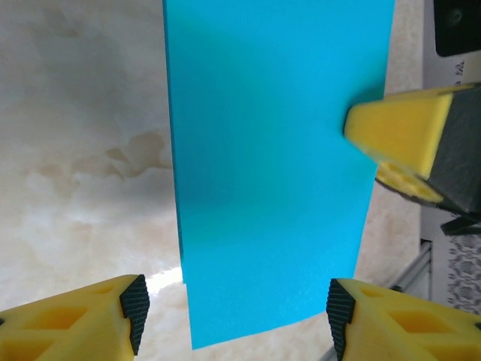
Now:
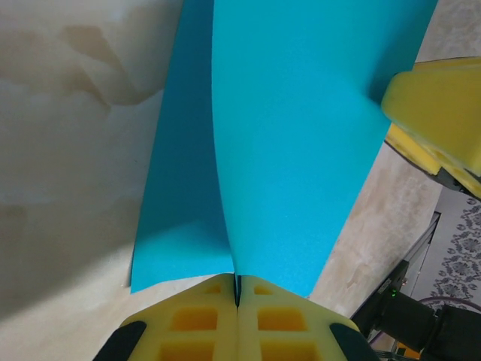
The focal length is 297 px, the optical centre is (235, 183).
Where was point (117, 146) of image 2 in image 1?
[129, 196]
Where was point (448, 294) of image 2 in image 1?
hidden
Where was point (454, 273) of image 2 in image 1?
[462, 298]
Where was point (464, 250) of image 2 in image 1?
[463, 274]
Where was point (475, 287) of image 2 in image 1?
out of view
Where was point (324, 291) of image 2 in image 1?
hidden
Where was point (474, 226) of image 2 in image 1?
[464, 248]
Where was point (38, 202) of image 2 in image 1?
[96, 223]
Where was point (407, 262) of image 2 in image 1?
[400, 288]
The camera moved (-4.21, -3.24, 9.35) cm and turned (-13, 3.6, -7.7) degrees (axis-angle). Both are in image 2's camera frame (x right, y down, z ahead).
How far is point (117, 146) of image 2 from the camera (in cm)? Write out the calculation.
Same point in image 1: (129, 196)
Lens distortion: small
Corrected for the turn = (129, 196) rotated by (13, -3.6, 7.7) degrees = (109, 111)
Shift in y = 111 − 146 = -35 px
Pixels from centre = 111 − 183 = -72 px
Depth = (focal length × move down − pixels from centre × move ahead) ÷ shift = (297 × (-3.24) − (-72) × 9.35) ÷ (-35) = (-962.28 − (-673.2)) ÷ (-35) = -289.08 ÷ (-35) = 8.3 cm
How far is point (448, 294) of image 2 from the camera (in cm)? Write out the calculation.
Same point in image 1: hidden, so can't triangulate
Estimated depth ≈ 64.9 cm
